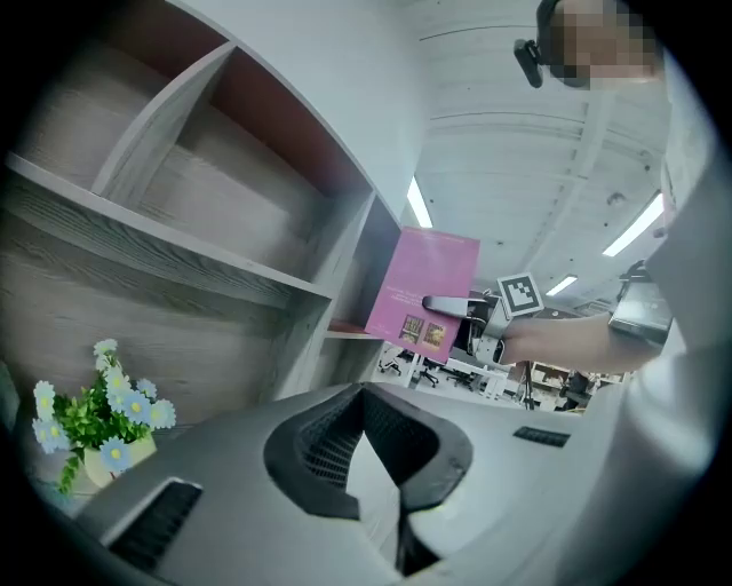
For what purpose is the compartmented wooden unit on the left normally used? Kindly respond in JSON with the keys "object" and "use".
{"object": "shelving unit", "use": "storing and displaying items"}
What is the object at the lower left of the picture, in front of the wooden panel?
A pot of artificial-looking flowers
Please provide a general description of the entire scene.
A wide-angle view shows a wooden shelving unit on the left, with a plant in bloom near its base. A person on the right extends an arm towards the shelves, and a pink book is held by a gripping device bearing a black-and-white marker. An office-like room with ceiling lights, desks and chairs is visible in the background.
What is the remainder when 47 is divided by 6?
The remainder when 47 is divided by 6 is 5.
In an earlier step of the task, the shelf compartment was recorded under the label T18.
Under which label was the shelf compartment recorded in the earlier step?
The shelf compartment was recorded under the label T18.
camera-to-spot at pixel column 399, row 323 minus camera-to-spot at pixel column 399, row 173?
-11.5 inches
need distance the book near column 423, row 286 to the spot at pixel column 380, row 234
9.4 inches
